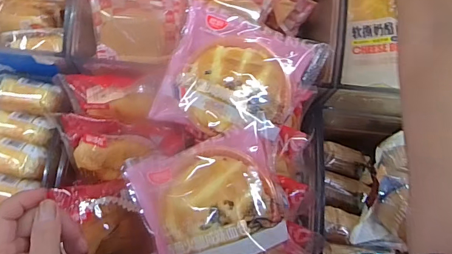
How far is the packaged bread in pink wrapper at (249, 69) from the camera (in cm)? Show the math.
Edge pixels: (171, 56), (305, 103)
True size ≈ 14.9 cm
Size in pixels = √((305 - 171)² + (103 - 56)²) = 142 px
Focal length ≈ 380 px
Depth = focal length × true size / size in pixels = 380 × 14.9 / 142 = 39.9 cm
